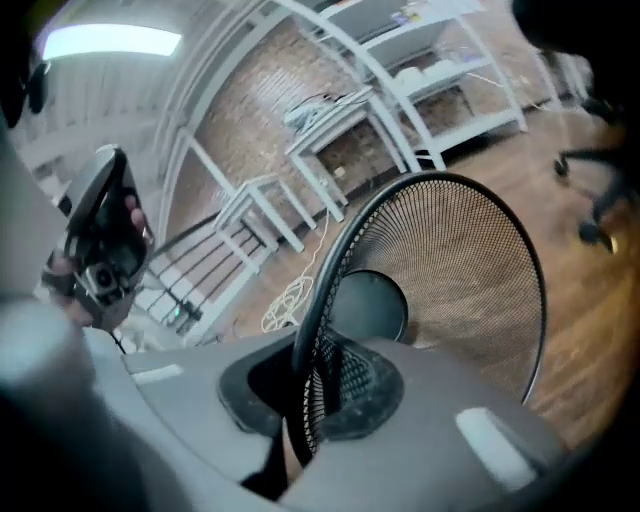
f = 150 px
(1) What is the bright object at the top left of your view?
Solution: It is a lit ceiling light.
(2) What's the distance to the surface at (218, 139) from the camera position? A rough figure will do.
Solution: 5 feet
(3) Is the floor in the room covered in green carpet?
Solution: No, it's brown wood.
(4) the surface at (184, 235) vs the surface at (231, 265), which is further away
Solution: The surface at (231, 265)
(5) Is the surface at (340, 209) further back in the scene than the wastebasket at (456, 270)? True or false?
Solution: True
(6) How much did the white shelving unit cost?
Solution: Can't tell from the photo.
